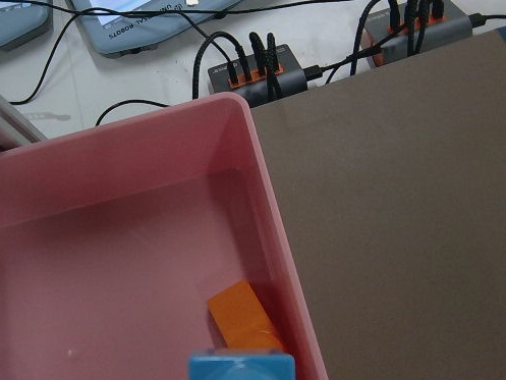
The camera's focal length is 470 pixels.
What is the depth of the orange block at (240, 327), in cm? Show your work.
True size ≈ 3.0 cm
Edge pixels: (224, 337), (266, 314)
Size in the image = √((266 − 224)² + (337 − 314)²) = 48 px
Distance = focal length × true size ÷ size in the image = 470 × 3.0 ÷ 48 = 29.4 cm
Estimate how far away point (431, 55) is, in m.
0.387
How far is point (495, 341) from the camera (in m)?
0.302
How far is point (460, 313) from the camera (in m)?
0.311
